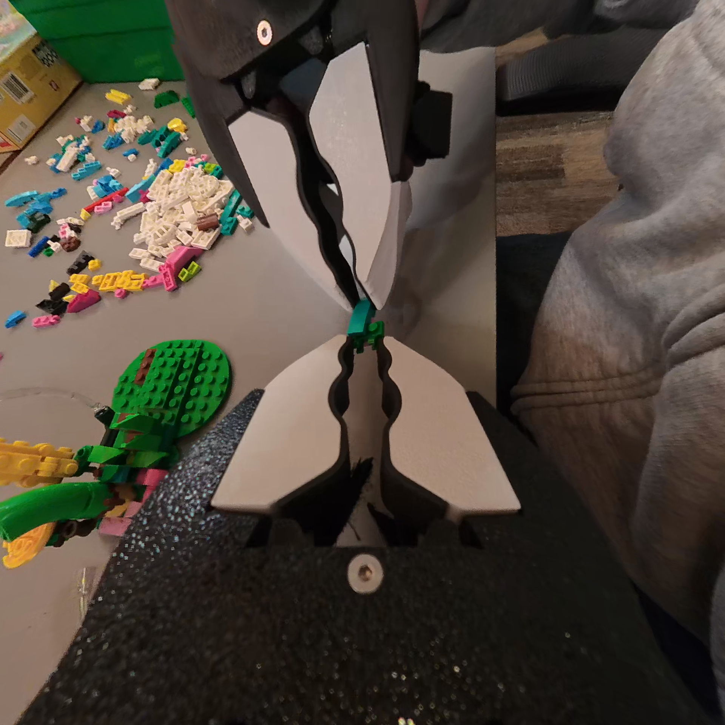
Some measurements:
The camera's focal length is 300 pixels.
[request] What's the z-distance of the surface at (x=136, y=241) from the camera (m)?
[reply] Approximately 0.258 m.
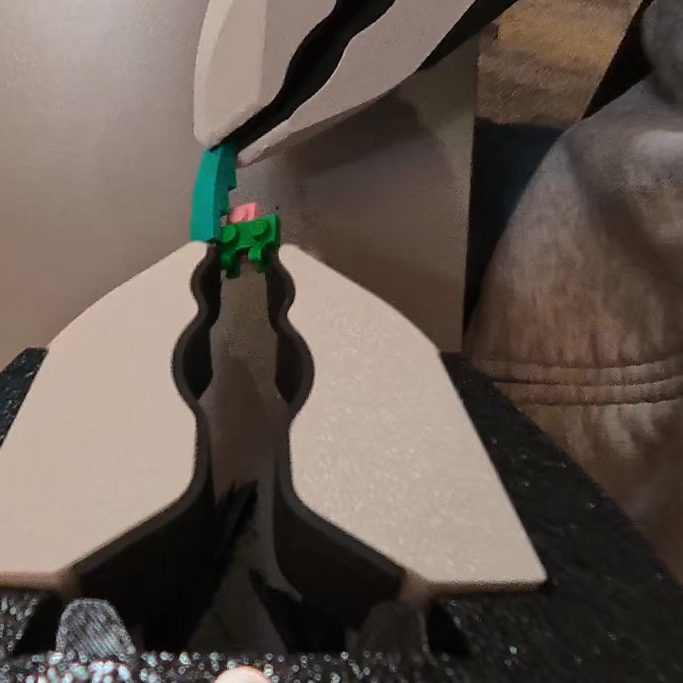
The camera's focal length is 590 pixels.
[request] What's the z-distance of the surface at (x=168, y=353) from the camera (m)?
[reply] Approximately 0.091 m.
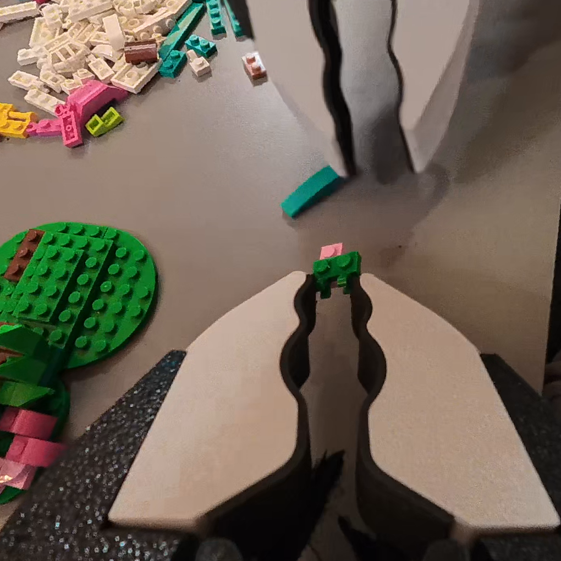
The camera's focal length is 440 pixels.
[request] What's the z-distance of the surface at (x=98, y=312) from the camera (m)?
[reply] Approximately 0.183 m.
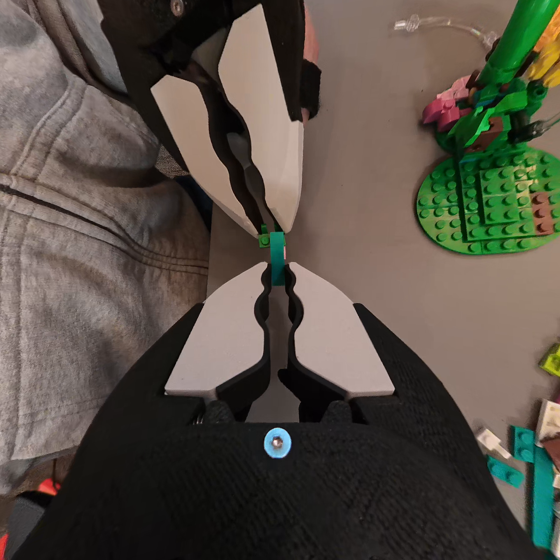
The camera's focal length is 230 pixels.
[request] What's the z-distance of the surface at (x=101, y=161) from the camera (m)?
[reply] Approximately 0.166 m.
